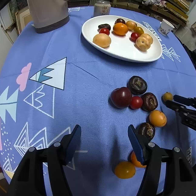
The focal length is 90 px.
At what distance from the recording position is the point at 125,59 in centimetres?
19.0

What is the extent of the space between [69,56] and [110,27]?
0.16 meters

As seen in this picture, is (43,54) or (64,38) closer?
(43,54)

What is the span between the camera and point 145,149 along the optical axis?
0.07m

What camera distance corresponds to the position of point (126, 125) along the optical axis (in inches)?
6.79

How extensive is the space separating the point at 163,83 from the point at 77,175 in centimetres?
30.8

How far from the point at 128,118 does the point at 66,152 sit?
0.14 meters

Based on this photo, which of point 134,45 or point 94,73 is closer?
point 94,73

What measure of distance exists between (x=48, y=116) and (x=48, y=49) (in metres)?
0.19

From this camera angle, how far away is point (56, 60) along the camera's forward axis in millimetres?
208

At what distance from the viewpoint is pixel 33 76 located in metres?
0.19

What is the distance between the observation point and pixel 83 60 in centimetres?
21.0

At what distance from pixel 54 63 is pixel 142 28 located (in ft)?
1.10

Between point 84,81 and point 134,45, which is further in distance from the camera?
point 134,45

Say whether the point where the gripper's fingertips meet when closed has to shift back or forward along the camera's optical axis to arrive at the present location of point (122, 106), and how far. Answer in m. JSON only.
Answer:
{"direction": "forward", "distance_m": 0.034}

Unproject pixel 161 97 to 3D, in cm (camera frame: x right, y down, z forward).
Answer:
(16.2, -0.3, 19.7)

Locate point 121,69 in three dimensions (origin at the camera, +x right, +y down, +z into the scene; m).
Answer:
(0.055, -0.069, 0.210)

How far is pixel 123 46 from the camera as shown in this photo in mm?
229

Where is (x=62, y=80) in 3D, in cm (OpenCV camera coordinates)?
(-7.9, -3.8, 19.2)

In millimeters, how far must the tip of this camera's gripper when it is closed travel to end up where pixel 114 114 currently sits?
55

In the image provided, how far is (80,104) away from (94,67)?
90 millimetres

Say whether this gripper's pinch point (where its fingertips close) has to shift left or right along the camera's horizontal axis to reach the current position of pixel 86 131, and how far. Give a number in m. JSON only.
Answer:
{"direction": "left", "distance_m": 0.032}

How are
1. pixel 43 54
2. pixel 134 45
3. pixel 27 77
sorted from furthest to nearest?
pixel 134 45, pixel 43 54, pixel 27 77

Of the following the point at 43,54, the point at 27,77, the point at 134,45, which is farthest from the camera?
the point at 134,45

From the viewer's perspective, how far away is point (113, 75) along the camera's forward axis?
0.667ft

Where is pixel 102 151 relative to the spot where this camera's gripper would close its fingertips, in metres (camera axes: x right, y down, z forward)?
(-0.001, 0.059, 0.026)

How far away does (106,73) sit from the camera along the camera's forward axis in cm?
20.3
